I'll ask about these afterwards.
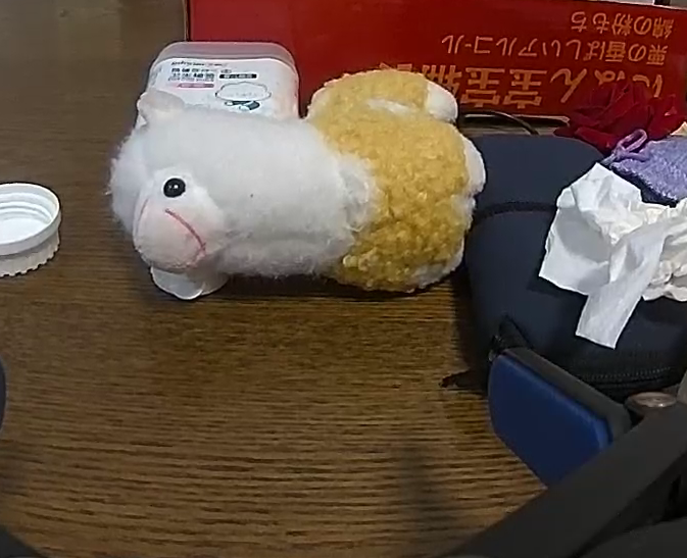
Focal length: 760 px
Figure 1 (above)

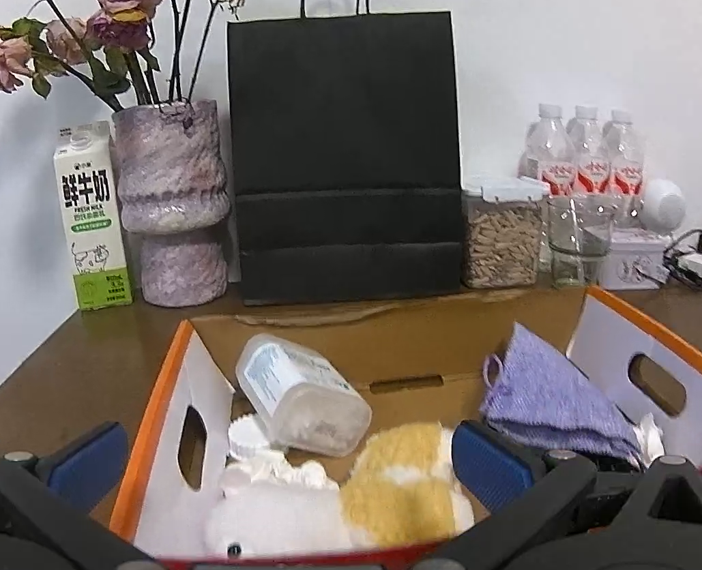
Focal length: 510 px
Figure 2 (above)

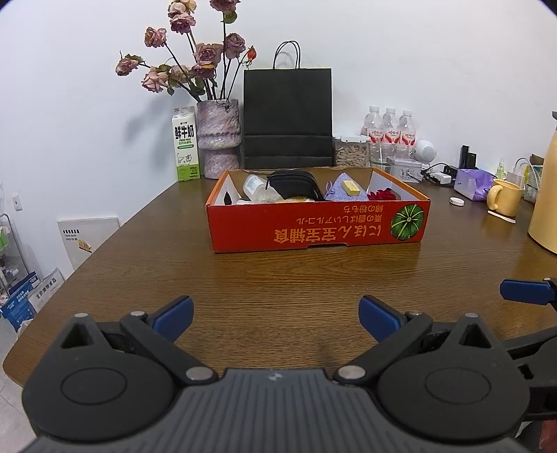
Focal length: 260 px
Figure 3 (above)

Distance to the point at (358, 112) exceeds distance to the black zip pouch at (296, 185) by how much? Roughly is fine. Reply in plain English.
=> Close to 39 cm.
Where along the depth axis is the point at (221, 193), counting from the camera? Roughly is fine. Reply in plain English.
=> It's 43 cm away.
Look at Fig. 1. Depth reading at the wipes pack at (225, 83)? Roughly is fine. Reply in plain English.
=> The wipes pack at (225, 83) sits about 30 cm away.
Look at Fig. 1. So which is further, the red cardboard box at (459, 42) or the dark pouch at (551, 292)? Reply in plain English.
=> The farther one is the red cardboard box.
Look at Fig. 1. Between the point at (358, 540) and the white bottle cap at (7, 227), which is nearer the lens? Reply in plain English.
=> The point at (358, 540), it seems.
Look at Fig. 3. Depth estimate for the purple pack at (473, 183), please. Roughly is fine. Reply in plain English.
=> 58 cm.
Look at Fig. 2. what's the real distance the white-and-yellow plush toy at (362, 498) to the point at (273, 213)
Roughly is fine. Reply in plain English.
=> About 42 cm apart.
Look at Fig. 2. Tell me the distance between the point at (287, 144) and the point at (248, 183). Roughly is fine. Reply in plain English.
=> They're about 6 cm apart.
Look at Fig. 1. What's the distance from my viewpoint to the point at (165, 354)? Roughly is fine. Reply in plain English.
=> Its depth is about 24 cm.
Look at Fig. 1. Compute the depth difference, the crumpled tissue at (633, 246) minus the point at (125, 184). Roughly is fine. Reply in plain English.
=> -4 cm, approximately.
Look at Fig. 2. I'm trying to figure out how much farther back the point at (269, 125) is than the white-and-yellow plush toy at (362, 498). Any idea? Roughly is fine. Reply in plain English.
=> 34 cm more distance.
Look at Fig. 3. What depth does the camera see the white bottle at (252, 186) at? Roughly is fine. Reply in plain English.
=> Somewhere near 49 cm.
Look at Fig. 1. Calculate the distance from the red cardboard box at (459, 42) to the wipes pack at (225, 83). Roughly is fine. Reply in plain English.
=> I'd say 12 cm.
